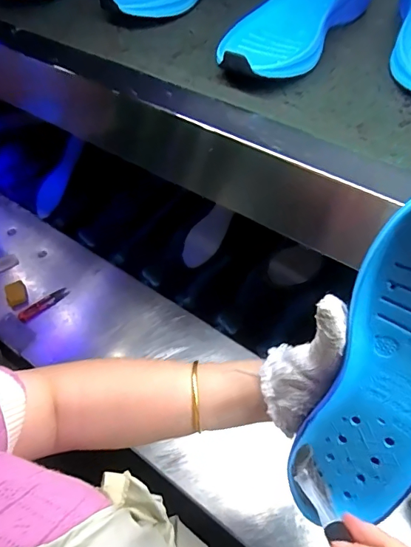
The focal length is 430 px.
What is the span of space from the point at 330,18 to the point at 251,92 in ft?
0.425

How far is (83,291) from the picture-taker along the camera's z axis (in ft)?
2.754

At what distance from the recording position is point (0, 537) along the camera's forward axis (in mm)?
201

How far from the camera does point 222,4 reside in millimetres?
565

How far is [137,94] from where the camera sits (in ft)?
1.436

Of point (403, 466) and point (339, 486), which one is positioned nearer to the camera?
point (403, 466)

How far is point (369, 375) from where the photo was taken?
269 mm

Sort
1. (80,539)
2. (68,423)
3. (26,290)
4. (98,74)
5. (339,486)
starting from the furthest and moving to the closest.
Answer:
(26,290), (98,74), (68,423), (339,486), (80,539)

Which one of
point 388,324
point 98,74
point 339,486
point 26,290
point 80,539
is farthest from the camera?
point 26,290

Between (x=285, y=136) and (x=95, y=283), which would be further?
(x=95, y=283)

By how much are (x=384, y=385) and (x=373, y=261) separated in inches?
3.25

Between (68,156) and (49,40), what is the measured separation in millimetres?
482

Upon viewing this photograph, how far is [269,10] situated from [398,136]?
227mm

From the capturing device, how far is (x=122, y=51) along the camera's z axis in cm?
49.7

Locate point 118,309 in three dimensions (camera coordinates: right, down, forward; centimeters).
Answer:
(-16.3, 6.9, 80.5)

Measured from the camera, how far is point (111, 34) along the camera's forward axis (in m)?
0.539

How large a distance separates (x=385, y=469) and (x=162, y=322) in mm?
535

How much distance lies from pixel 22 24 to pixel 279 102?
1.291 ft

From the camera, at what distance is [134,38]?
0.529m

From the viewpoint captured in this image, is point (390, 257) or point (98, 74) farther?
point (98, 74)

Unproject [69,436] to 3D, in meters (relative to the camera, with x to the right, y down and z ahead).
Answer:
(-0.114, 0.137, 0.353)

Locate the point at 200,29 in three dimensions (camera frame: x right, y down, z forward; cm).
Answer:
(-0.6, -29.1, 52.5)

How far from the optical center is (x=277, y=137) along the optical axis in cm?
38.2
